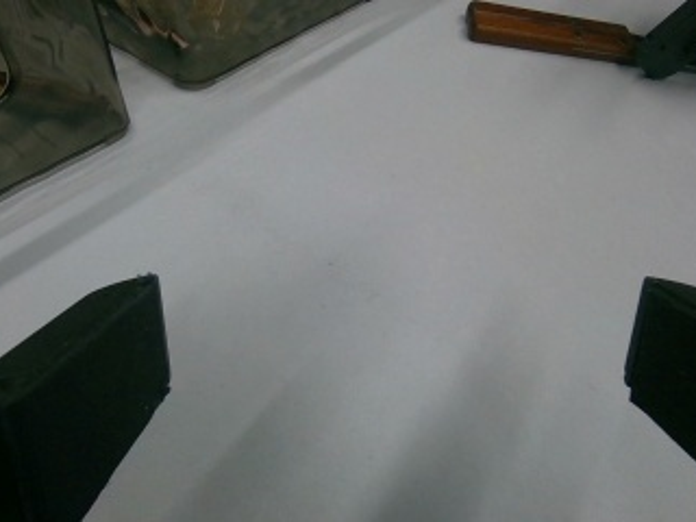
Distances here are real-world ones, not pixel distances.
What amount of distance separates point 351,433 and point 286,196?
0.290ft

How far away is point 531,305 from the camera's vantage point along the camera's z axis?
0.157 metres

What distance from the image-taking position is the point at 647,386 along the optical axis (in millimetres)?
82

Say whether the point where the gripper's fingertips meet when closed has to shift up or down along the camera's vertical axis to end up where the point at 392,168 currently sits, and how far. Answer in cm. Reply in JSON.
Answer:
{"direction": "up", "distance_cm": 4.5}

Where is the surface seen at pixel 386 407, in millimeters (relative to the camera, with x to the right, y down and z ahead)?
(11, 40, 130)

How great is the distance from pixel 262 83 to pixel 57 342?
6.96 inches

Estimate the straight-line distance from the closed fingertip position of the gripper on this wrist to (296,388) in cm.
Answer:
4.1

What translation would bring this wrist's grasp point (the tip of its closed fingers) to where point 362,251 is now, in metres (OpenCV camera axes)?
(-0.006, -0.011, 0.050)

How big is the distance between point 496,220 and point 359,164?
0.190ft

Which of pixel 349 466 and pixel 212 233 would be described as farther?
pixel 212 233

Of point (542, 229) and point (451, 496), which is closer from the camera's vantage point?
point (451, 496)

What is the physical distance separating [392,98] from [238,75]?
72 mm

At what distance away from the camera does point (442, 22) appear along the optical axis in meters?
0.273

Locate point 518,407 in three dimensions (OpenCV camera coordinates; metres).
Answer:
(0.049, 0.042, 0.135)

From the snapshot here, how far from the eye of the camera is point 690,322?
0.073 metres

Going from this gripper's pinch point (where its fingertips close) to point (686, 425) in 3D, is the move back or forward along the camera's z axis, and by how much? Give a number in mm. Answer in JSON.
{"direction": "back", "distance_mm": 39}

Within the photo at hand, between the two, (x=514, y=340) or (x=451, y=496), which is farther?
(x=514, y=340)

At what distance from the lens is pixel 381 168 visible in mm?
189

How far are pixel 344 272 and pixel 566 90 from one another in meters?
0.172

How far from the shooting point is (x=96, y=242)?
153mm

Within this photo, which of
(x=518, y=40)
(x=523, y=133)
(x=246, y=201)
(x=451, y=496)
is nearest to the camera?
(x=451, y=496)

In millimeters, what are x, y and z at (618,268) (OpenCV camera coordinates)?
(100, 3, 172)

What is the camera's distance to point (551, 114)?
22.9cm

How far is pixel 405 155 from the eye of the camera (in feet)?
0.643

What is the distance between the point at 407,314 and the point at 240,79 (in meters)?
0.137

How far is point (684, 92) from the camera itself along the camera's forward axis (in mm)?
258

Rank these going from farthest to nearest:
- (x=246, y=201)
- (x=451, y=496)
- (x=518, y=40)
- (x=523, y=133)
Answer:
(x=518, y=40), (x=523, y=133), (x=246, y=201), (x=451, y=496)
